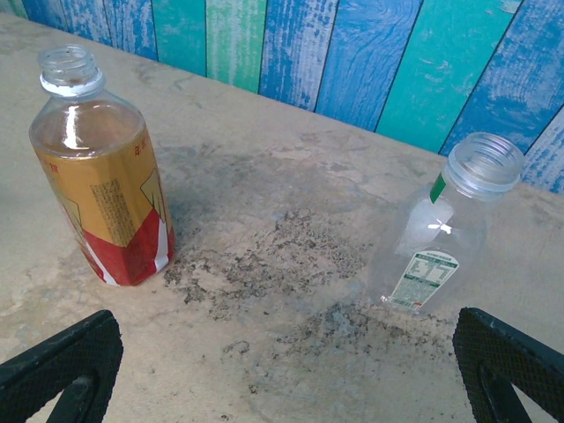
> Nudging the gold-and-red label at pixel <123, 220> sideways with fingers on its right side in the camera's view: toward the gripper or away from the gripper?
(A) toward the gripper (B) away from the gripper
B
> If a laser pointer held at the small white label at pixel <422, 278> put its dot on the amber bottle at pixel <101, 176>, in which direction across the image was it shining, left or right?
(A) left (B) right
A
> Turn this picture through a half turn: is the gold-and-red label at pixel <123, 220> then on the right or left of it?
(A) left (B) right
B
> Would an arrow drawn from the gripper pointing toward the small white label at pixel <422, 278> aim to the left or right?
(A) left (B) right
B
